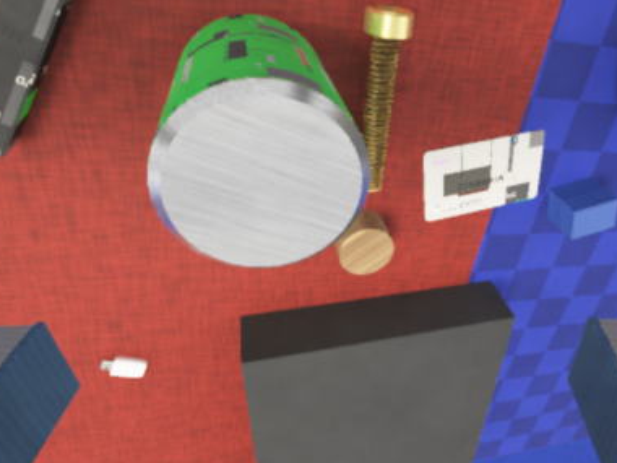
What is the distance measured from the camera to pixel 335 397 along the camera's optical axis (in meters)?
0.342

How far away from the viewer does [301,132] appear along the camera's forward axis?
153 millimetres

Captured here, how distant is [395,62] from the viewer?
236mm

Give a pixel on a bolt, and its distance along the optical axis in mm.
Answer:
(382, 80), 238 mm

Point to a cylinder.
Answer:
(366, 244)

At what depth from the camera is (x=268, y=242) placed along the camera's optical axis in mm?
176

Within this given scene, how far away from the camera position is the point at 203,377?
37.3 cm

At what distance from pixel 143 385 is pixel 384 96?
271mm

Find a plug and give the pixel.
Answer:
(125,366)

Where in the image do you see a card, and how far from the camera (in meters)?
[481, 174], 0.301 meters

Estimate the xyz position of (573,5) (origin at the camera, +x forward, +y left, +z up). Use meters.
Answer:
(0.244, -0.153, 0.131)

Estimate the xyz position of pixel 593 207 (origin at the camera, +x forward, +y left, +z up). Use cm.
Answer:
(28.9, -19.3, 1.6)

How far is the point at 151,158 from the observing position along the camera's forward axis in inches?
6.12

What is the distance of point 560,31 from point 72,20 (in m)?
0.255

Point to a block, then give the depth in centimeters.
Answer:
[582,207], 29.2 centimeters

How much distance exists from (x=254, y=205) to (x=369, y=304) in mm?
200

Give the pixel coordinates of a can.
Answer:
(255, 148)

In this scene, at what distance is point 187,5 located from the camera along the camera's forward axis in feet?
0.748

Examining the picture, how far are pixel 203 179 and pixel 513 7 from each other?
0.201m

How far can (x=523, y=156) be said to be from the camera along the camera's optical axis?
0.974 ft
